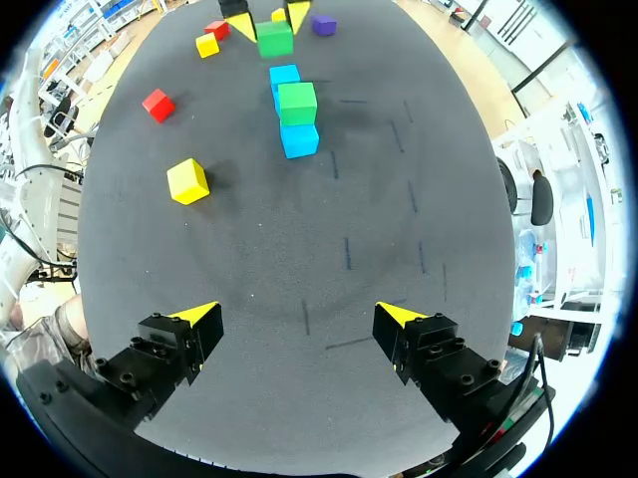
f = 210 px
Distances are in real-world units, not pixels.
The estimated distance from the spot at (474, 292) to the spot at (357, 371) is 17.6cm.
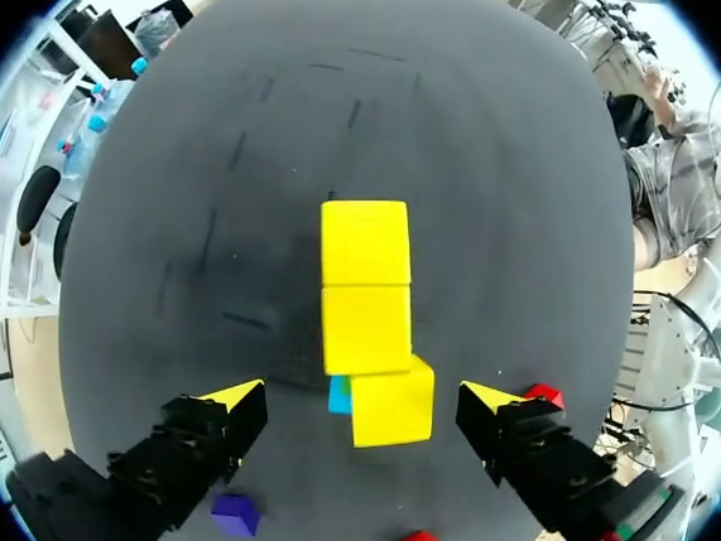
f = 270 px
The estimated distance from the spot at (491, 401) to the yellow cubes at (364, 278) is 6.5cm.
